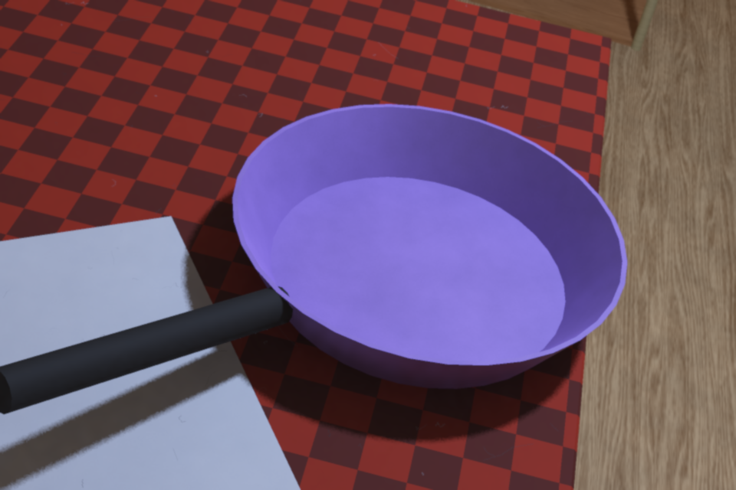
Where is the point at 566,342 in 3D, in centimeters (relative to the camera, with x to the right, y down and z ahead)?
(10.9, 5.4, 67.8)

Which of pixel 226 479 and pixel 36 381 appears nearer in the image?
pixel 36 381

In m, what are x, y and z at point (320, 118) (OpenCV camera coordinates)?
(-0.031, -0.083, 0.804)

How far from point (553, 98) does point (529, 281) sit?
0.227 m

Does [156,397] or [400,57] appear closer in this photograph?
[156,397]

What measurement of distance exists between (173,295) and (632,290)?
1.238 m

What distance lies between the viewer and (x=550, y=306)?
76.1 centimetres

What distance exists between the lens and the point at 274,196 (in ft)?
2.544

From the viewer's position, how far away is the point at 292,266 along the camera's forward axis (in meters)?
0.751

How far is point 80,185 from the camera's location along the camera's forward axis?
0.782m

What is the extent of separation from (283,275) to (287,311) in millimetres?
75

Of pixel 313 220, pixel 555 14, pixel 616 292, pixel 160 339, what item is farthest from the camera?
pixel 555 14

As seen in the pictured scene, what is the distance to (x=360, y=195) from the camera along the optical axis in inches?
32.06

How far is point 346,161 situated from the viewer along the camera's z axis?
821mm

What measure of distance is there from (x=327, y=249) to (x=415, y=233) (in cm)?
6.2

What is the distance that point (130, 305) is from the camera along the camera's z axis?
0.706 m

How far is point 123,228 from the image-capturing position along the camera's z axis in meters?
0.755
